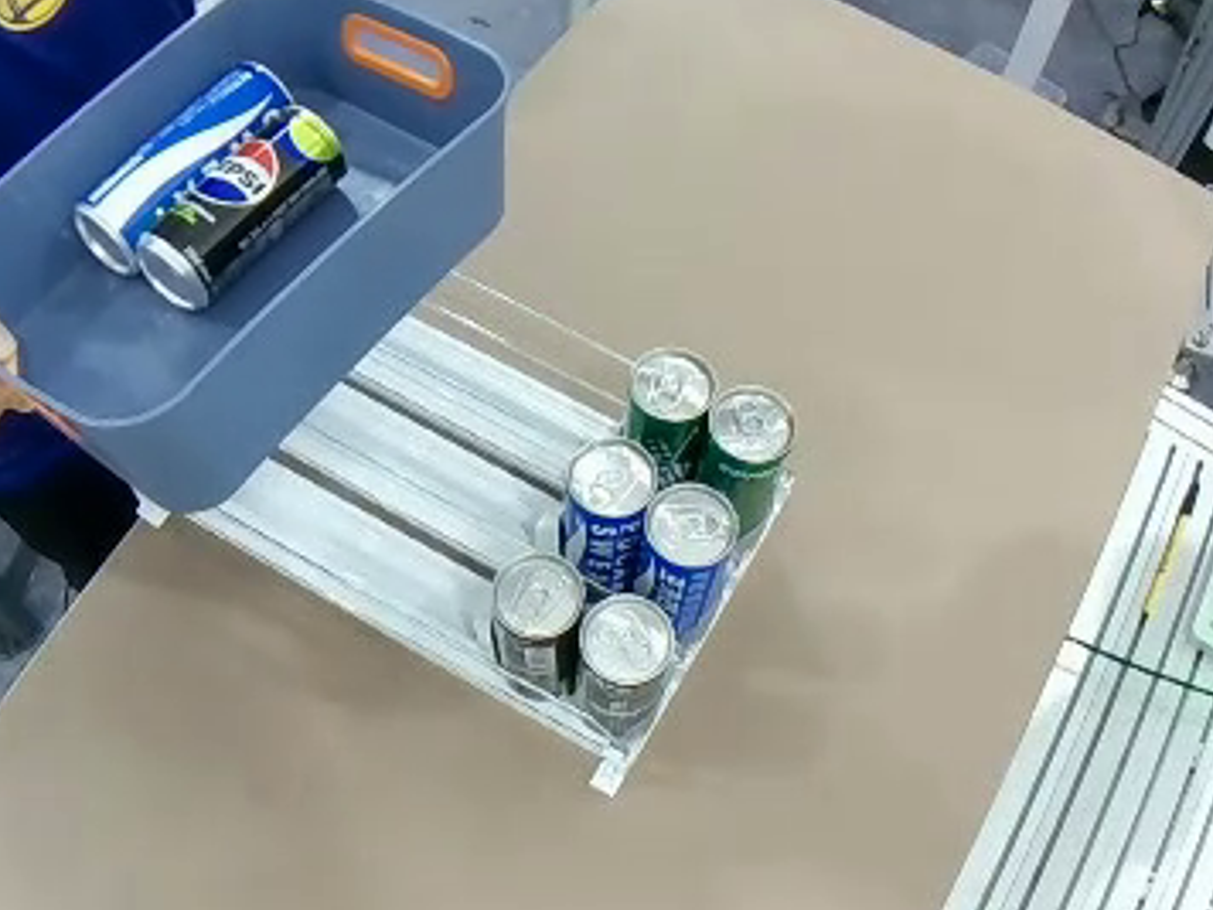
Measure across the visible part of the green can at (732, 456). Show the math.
Actual size ≈ 4.7 cm
Edge pixels: (704, 450), (783, 469)
Apparent size = √((783 − 704)² + (469 − 450)²) = 81 px
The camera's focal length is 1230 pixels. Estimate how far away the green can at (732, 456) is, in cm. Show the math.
Depth = focal length × actual size / apparent size = 1230 × 4.7 / 81 = 71.4 cm
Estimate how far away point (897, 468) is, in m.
0.862
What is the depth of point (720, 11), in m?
1.037
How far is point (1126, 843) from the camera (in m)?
0.907
